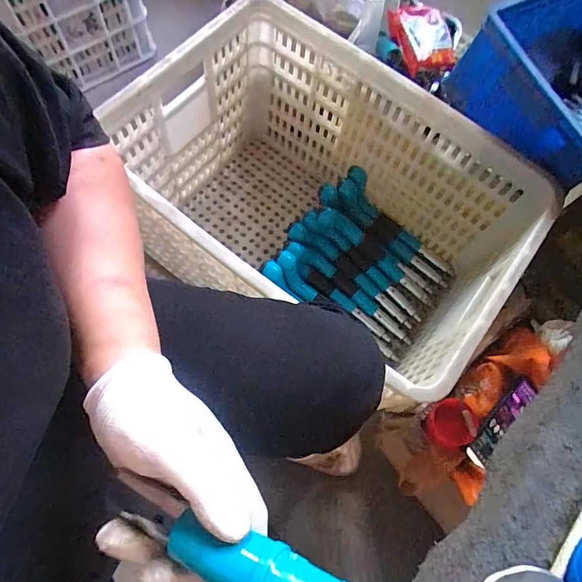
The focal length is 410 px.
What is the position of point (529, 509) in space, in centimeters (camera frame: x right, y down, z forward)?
(14.0, 12.8, 23.3)

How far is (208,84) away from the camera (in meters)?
0.751

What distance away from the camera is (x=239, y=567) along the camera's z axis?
0.187 m

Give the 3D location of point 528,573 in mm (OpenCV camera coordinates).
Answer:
(115, 136, 191)

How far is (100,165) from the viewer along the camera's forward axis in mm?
299

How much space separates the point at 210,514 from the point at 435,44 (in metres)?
0.795

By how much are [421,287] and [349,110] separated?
397 millimetres

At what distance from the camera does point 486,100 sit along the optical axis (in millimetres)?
678

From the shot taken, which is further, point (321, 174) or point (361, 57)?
point (321, 174)

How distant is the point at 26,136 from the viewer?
0.225m

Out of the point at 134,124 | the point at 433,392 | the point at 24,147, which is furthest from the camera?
the point at 134,124

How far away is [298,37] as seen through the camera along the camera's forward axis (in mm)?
727

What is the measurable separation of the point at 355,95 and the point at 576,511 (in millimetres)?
700

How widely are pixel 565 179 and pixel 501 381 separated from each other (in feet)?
1.099

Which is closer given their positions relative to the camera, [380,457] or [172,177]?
[380,457]

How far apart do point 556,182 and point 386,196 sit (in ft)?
0.999

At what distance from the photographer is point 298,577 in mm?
183

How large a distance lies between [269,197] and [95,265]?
73.0 centimetres

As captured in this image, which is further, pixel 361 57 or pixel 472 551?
pixel 361 57

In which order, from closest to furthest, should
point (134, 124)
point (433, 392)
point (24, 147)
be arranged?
point (24, 147), point (433, 392), point (134, 124)

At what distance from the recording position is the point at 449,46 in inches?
28.60

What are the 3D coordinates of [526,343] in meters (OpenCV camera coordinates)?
(0.396, 0.088, 0.677)

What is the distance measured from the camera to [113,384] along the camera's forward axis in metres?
0.232
